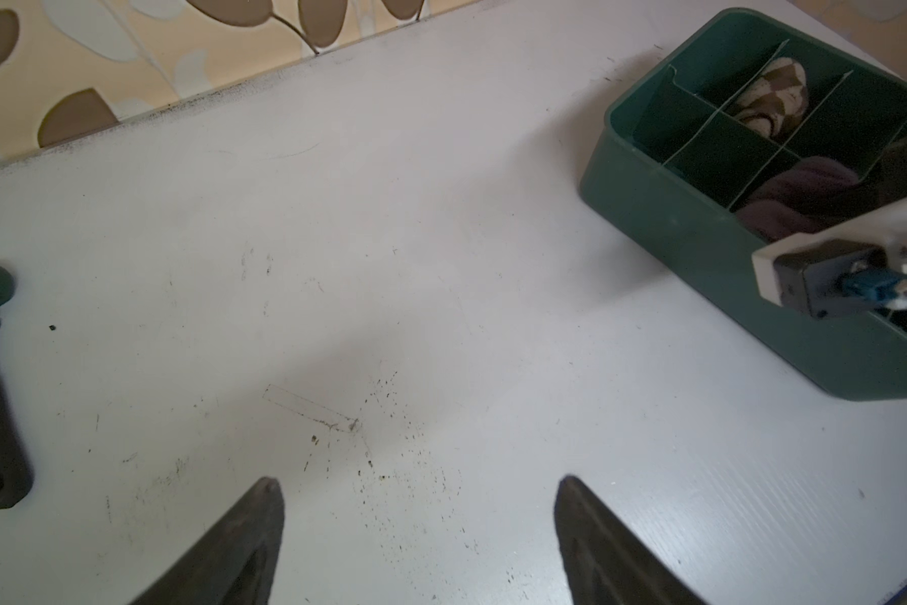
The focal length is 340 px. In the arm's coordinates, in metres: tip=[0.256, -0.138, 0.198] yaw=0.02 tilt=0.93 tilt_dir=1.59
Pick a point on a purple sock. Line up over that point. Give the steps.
Purple sock: at (802, 194)
Going straight down, the gripper lands at: (419, 490)
Error right in the picture ≈ 0.305 m
Error up in the picture ≈ 0.191 m
Picture right, in the arm's axes = (cos(yaw), sin(yaw)) = (cos(0.02), sin(0.02)) = (1.000, 0.020)
Picture up, in the arm's axes = (-sin(yaw), cos(yaw)) = (-0.020, 1.000)
Move = error right * picture right + error up * picture up = 0.305 * (1.000, 0.020) + 0.191 * (-0.020, 1.000) = (0.301, 0.197) m
Goal = tip + move = (0.256, -0.138) + (0.301, 0.197) = (0.557, 0.059) m
Length of the move = sqrt(0.301^2 + 0.197^2) = 0.360 m
Lined up before the move (within 0.02 m)? 0.360 >= 0.02, so no
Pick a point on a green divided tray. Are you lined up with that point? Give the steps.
Green divided tray: at (672, 211)
Going straight down, the gripper lands at: (419, 490)
Error right in the picture ≈ 0.218 m
Error up in the picture ≈ 0.195 m
Picture right, in the arm's axes = (cos(yaw), sin(yaw)) = (cos(0.02), sin(0.02)) = (1.000, 0.020)
Picture up, in the arm's axes = (-sin(yaw), cos(yaw)) = (-0.020, 1.000)
Move = error right * picture right + error up * picture up = 0.218 * (1.000, 0.020) + 0.195 * (-0.020, 1.000) = (0.214, 0.199) m
Goal = tip + move = (0.256, -0.138) + (0.214, 0.199) = (0.470, 0.061) m
Length of the move = sqrt(0.214^2 + 0.199^2) = 0.292 m
Lined up (within 0.02 m)? 0.292 >= 0.02, so no
